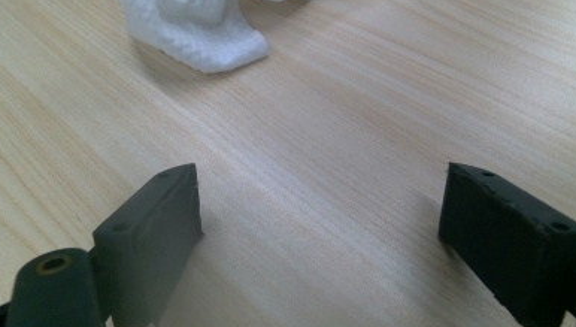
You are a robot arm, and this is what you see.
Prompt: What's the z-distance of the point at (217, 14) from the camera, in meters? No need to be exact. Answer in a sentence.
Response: The point at (217, 14) appears at a camera distance of 0.14 m.

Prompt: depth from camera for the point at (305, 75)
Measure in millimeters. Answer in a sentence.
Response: The point at (305, 75) has a depth from the camera of 136 mm.

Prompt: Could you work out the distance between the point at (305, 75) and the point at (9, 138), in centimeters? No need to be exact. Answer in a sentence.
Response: The point at (9, 138) lies at a distance from the point at (305, 75) of about 12 cm.

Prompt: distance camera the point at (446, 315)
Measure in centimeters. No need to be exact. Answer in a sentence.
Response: Looking through the camera, the point at (446, 315) is about 9 cm away.

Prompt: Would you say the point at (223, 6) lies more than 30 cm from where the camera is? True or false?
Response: False

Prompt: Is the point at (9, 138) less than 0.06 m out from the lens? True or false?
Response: False

